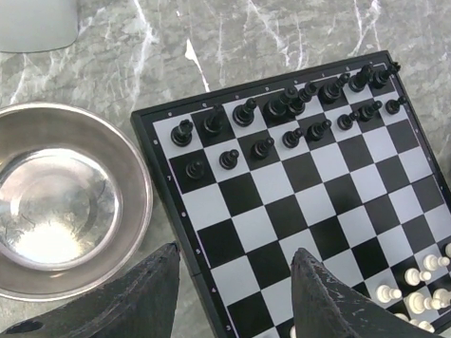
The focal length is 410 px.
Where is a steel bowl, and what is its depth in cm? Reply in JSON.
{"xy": [41, 184], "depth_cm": 31.1}
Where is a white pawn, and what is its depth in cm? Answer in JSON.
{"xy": [387, 293], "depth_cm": 37.0}
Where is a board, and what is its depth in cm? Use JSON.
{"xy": [343, 196], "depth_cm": 38.1}
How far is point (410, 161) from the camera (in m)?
0.417
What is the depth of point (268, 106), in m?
0.367
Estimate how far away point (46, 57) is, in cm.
33.5
